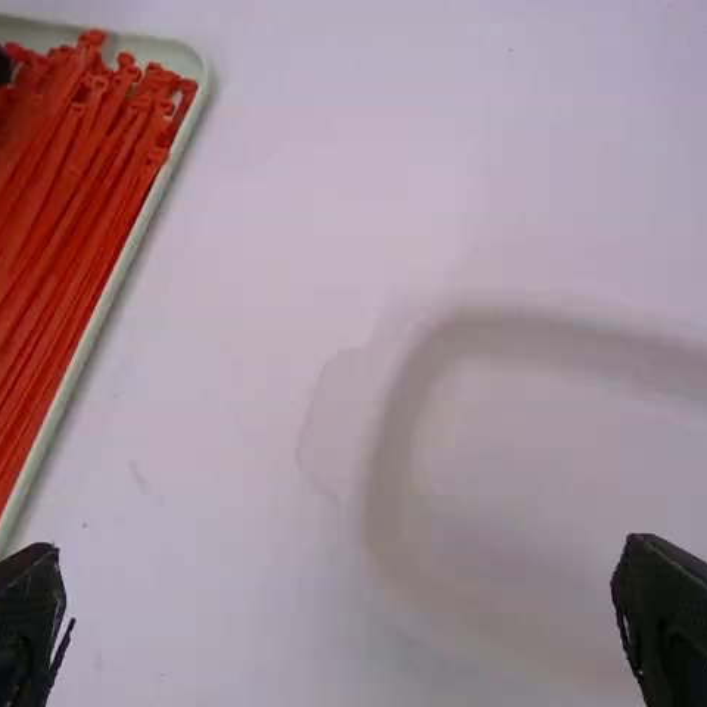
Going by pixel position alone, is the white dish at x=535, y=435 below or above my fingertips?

Above.

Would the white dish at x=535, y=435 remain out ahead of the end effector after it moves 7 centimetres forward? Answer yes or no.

Yes.

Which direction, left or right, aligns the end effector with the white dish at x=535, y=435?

Right.

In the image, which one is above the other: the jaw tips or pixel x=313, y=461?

Pixel x=313, y=461.

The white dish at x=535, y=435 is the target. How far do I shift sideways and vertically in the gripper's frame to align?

Right by 8.7 centimetres and down by 7.2 centimetres.

